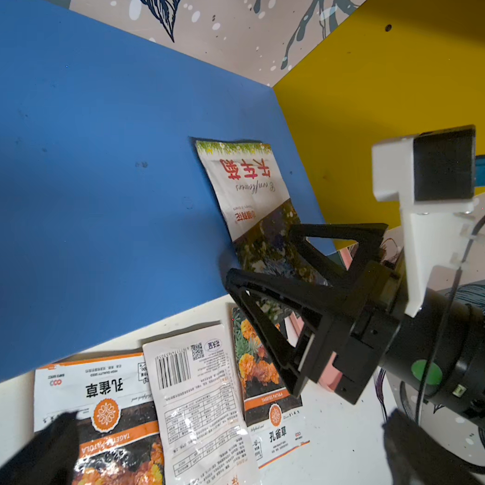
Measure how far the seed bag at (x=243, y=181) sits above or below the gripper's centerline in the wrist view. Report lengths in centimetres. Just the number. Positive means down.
-1.3
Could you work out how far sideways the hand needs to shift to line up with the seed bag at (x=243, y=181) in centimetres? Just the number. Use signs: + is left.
-0.9
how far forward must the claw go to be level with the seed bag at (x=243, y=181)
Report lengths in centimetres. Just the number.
19.9
